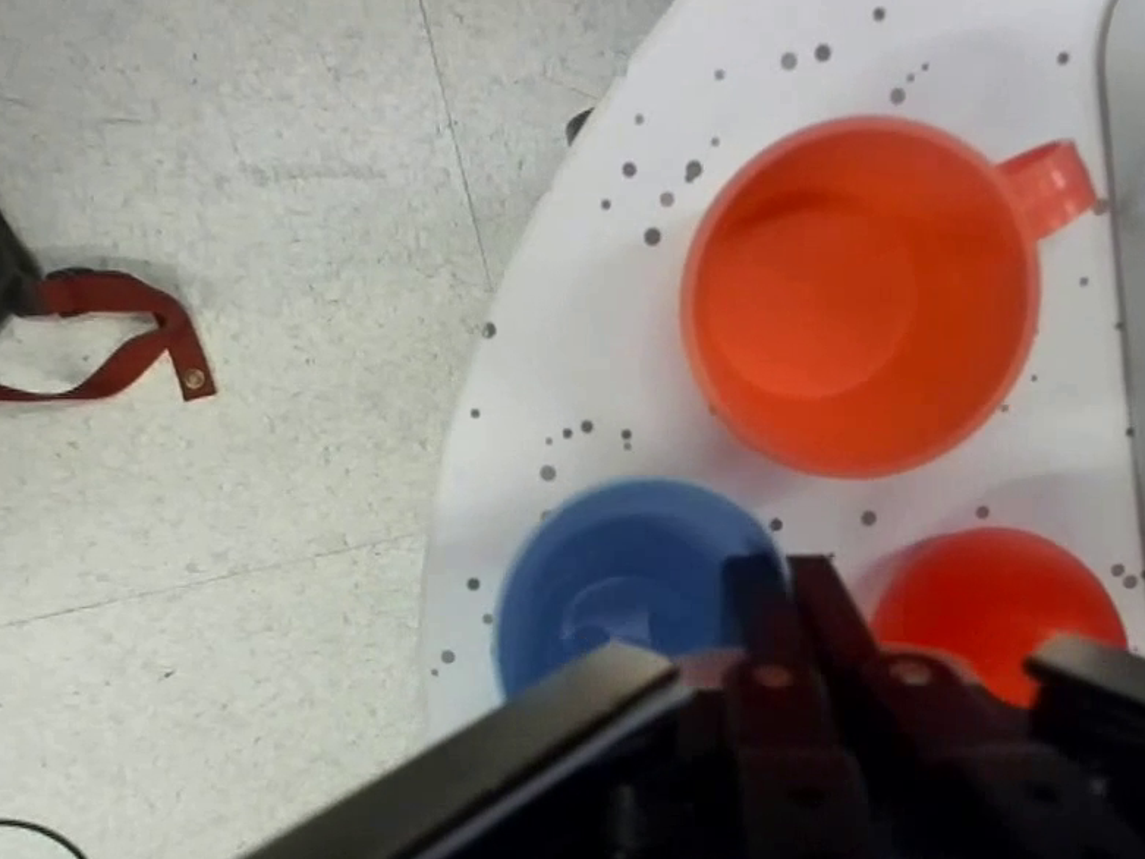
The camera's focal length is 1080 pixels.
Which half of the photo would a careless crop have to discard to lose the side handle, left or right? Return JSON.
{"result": "right"}

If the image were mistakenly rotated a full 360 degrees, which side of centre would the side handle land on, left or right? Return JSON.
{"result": "right"}

